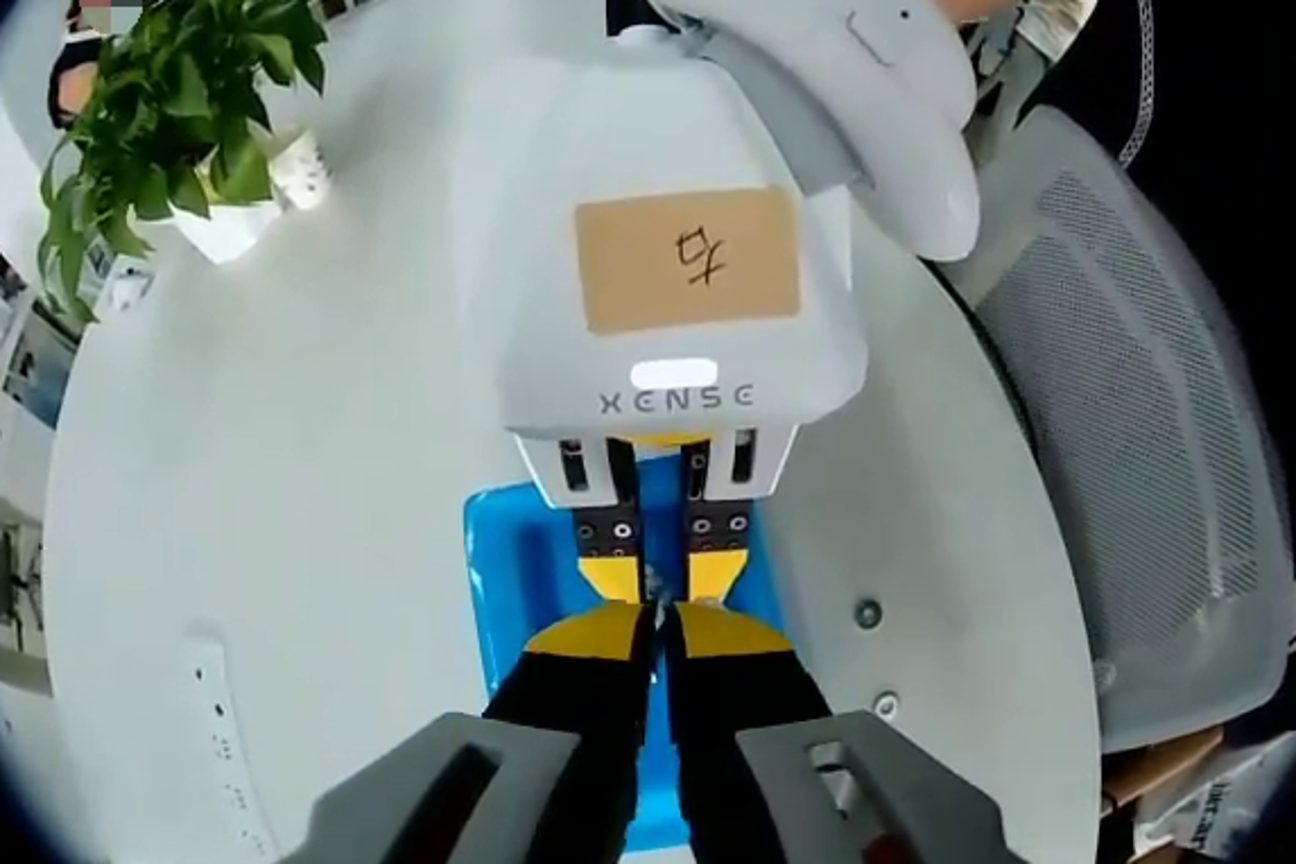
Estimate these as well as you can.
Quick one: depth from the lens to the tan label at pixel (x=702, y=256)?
About 51 mm.
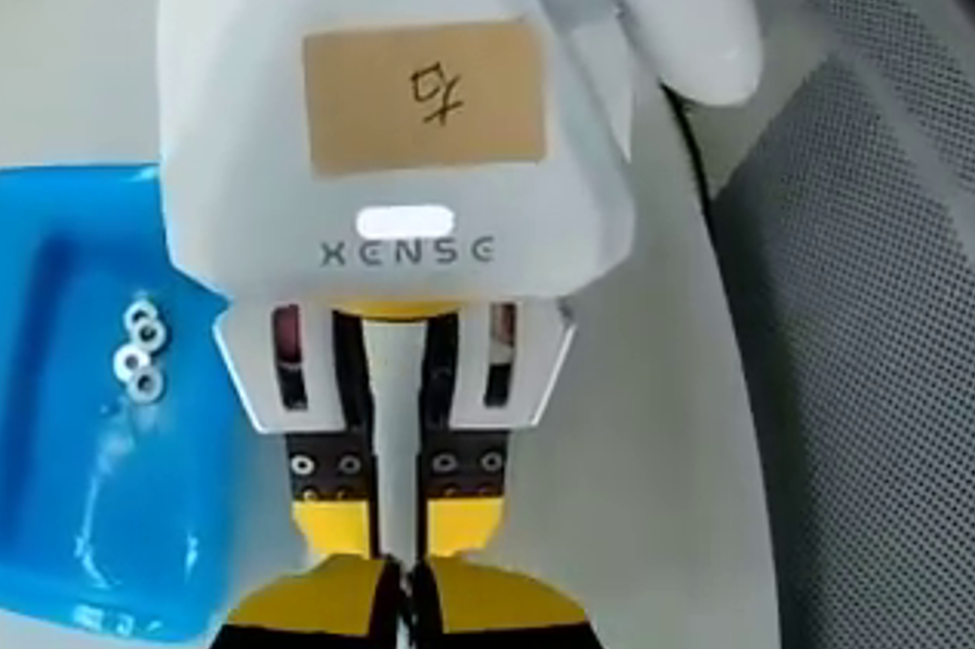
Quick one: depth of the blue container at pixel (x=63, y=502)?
About 221 mm.
